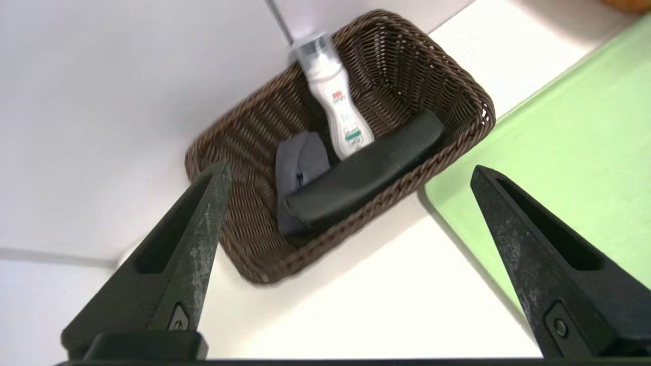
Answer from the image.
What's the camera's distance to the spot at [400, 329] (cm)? 36 centimetres
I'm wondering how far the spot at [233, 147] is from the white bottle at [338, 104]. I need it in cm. 15 centimetres
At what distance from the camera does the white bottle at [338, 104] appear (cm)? 36 centimetres
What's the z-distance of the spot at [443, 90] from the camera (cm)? 35 centimetres
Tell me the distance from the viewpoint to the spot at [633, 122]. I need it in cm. 35 centimetres
